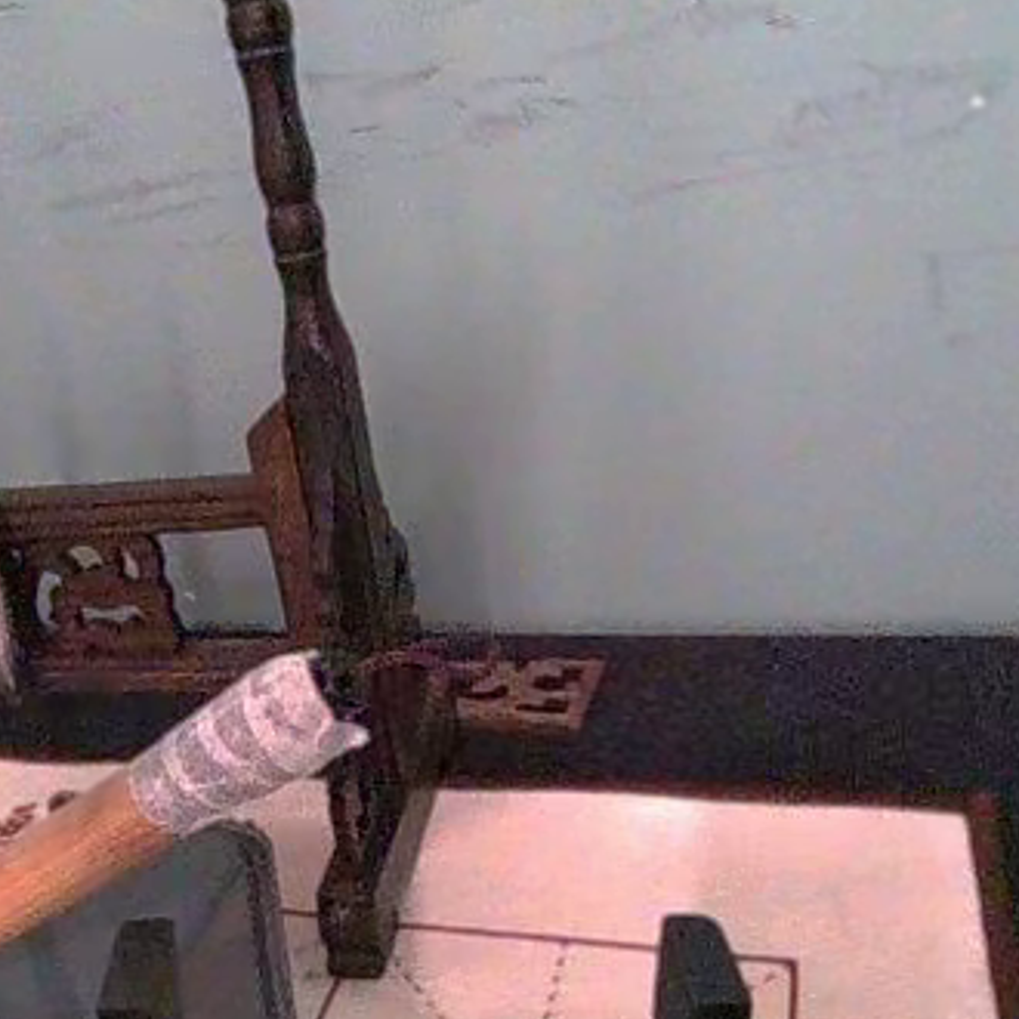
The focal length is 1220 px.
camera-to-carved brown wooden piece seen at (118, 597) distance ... 31.4 centimetres
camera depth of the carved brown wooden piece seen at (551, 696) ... 36.9 centimetres
